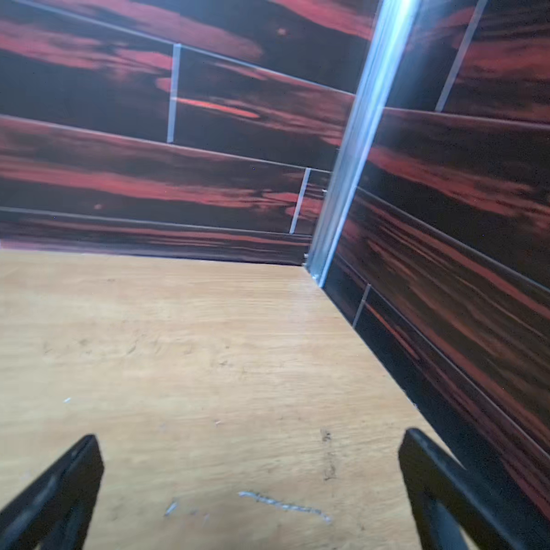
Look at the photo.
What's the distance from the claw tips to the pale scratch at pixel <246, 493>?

About 15.0 cm

